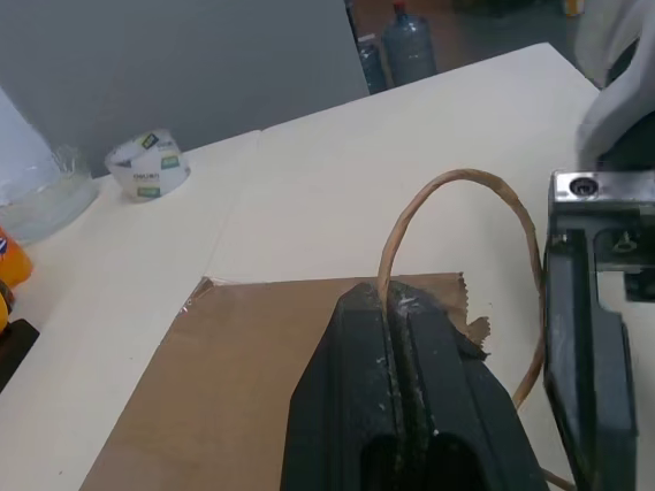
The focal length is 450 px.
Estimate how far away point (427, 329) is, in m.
0.073
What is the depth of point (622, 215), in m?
0.120
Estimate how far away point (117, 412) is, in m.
0.309
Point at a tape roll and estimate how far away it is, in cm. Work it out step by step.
Pixel: (150, 167)
Edge pixels: (118, 183), (178, 149)
Span in pixels = sqrt((178 - 118)^2 + (183 - 149)^2) = 69 px
Actual span: about 8.5 cm
Depth = focal length * actual span / span in pixels = 450 * 8.5 / 69 = 55.4 cm
